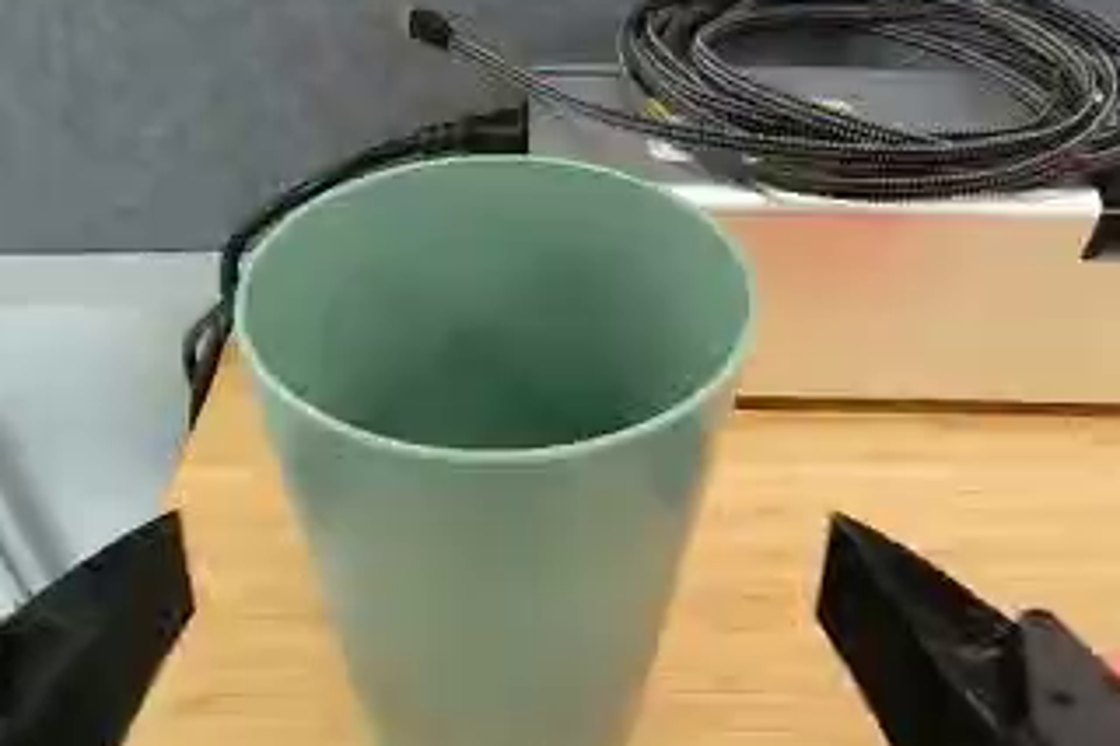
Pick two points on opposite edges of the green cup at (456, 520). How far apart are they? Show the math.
Real span: about 7.1 cm
Edges: (317, 567), (716, 434)
Span in the image = sqrt((716 - 317)^2 + (567 - 434)^2) = 421 px
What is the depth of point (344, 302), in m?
0.177
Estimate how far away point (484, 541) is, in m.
0.120
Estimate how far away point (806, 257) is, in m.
0.306
